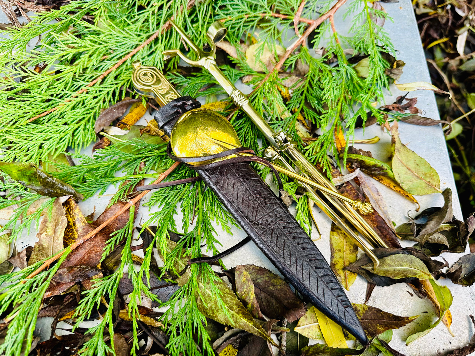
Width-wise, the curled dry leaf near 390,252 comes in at 2.1 centimetres.
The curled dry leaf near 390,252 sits 20.7 centimetres from the camera.
